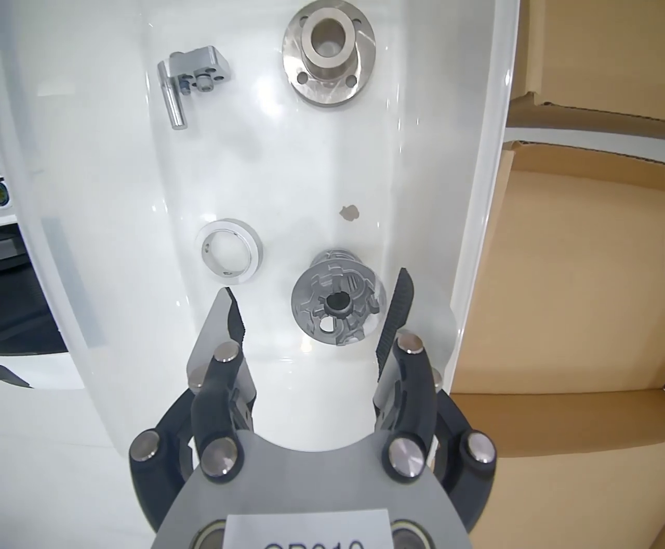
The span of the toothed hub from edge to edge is 0.06 m.
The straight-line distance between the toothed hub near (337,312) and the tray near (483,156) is 0.11 m.
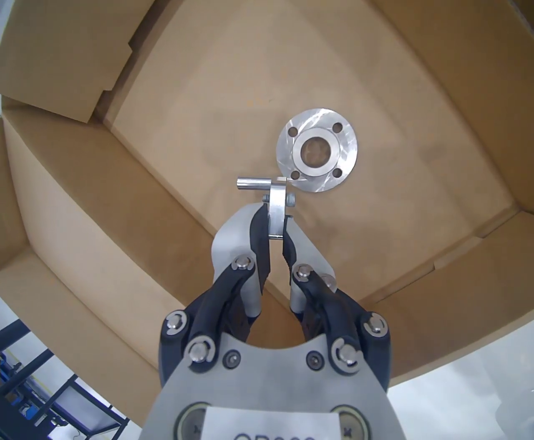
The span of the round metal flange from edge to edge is 0.06 m.
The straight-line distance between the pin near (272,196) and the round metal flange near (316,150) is 0.05 m.
